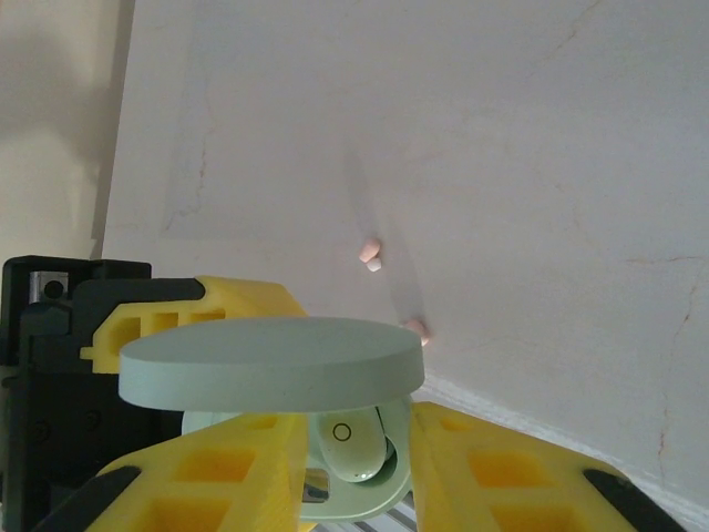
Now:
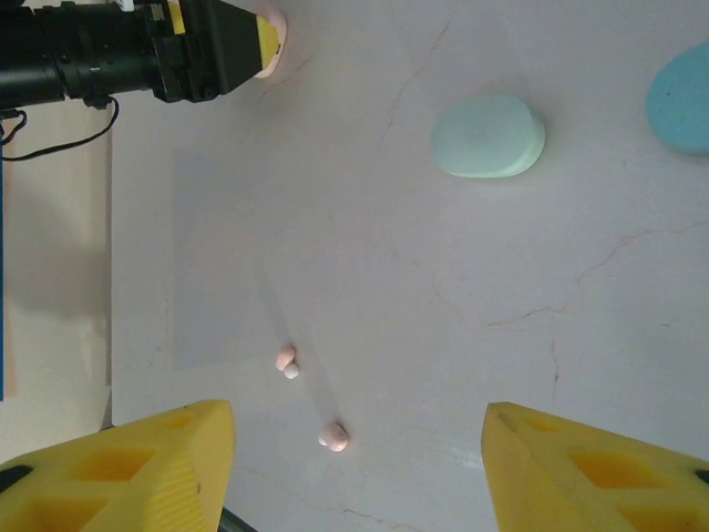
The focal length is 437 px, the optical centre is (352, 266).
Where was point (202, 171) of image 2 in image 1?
[285, 26]
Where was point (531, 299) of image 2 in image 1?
[683, 246]
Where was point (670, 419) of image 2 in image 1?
out of view
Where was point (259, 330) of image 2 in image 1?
[336, 217]
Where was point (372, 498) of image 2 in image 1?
[443, 391]
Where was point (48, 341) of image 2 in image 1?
[34, 177]
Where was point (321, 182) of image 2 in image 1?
[460, 78]
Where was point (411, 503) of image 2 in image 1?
[488, 401]
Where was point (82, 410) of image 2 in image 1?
hidden
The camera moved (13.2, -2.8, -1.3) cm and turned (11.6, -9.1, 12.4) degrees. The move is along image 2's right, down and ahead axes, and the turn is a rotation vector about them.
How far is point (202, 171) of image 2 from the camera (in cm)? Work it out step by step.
Same point in image 1: (285, 26)
Lens distortion: small
Without the rotation = (285, 26) rotated by (-11.6, 9.1, -12.4) degrees = (321, 144)
Shift in x = 321 - 202 = 119 px
Pixels from centre = 321 - 352 = -31 px
Depth = (focal length * move right - pixels from centre * move ahead) / shift = (437 * 13.2 - (-31) * (-1.3)) / 119 = (5768.4 - 40.3) / 119 = 5728.1 / 119 = 48.1 cm
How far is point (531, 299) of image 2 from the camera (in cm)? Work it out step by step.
Same point in image 1: (683, 246)
Lens distortion: small
Without the rotation = (683, 246) rotated by (-11.6, 9.1, -12.4) degrees = (801, 249)
Shift in x = 801 - 531 = 270 px
Pixels from centre = 801 - 352 = 449 px
Depth = (focal length * move right - pixels from centre * move ahead) / shift = (437 * 13.2 - 449 * (-1.3)) / 270 = (5768.4 - (-583.7)) / 270 = 6352.1 / 270 = 23.5 cm
